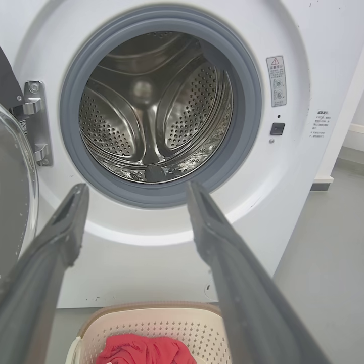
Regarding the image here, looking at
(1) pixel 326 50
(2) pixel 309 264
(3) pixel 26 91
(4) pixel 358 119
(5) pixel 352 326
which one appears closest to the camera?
(3) pixel 26 91

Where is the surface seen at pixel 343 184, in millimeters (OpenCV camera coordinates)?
(862, 11, 1456)

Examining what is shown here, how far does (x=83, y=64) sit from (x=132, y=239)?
34.2 cm

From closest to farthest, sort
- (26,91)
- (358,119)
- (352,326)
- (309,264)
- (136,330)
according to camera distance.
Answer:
(26,91), (136,330), (352,326), (309,264), (358,119)

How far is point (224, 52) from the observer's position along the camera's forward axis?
388mm

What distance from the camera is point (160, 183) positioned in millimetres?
523

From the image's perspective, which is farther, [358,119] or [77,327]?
[358,119]

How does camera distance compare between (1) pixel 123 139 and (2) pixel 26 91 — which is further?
(1) pixel 123 139

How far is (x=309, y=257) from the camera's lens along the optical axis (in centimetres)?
91.4

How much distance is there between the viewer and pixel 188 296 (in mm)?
626

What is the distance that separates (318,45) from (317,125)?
13.0 centimetres

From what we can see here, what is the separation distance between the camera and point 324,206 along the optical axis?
1232mm

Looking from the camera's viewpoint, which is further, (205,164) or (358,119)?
(358,119)

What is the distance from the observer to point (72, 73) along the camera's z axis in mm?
351

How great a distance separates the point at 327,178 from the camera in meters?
1.346

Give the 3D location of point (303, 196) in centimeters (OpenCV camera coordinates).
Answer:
(23.8, 2.9, 53.5)

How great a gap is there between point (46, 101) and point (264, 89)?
0.357 m

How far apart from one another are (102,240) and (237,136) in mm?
332

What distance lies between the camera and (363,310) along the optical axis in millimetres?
750

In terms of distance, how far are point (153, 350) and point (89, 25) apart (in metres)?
0.565

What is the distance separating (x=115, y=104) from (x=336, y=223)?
3.302 ft

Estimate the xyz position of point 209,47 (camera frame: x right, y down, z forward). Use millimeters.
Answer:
(43, -211, 392)

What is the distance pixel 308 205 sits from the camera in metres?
1.201
